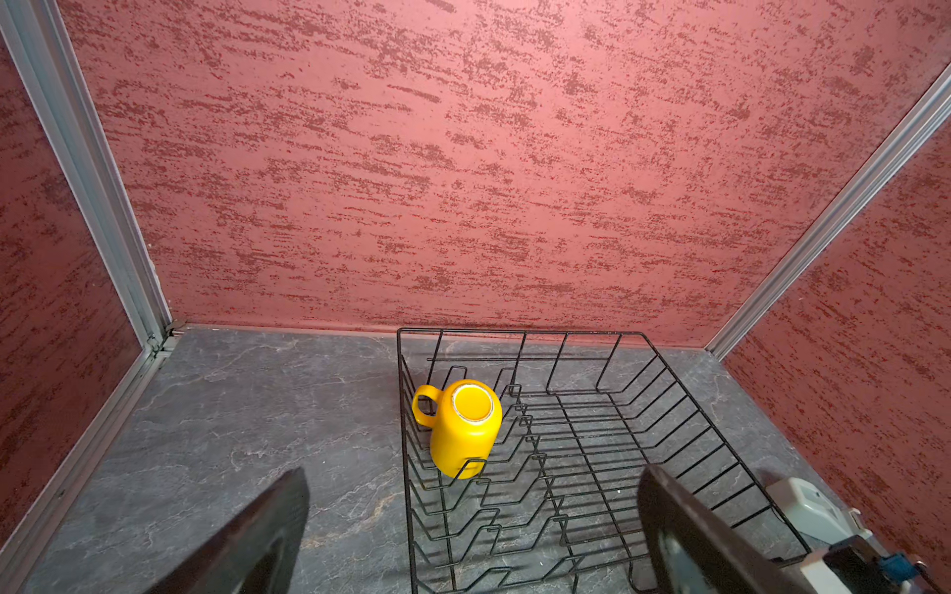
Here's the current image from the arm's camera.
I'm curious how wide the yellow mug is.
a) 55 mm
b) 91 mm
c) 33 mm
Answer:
b)
